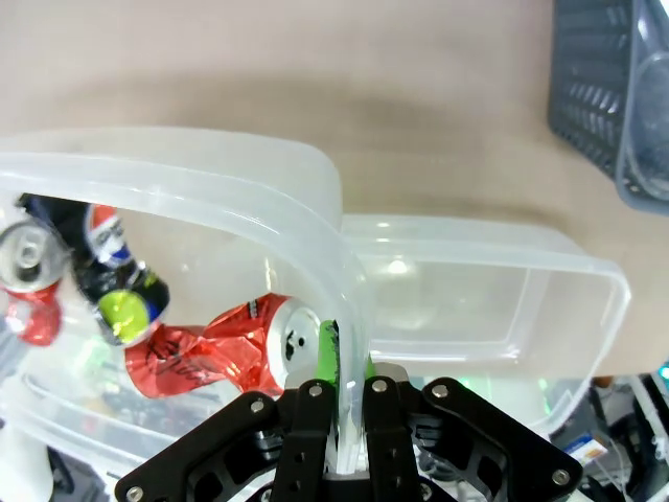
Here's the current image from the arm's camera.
Query: camera to pixel (557,86) distance pls
Result: 23.2cm.
Query: whats closer to the camera pixel (231,481) or pixel (330,128)
Result: Pixel (231,481).
Query: What is the distance between the camera and pixel (568,97)?
Result: 21.6cm.
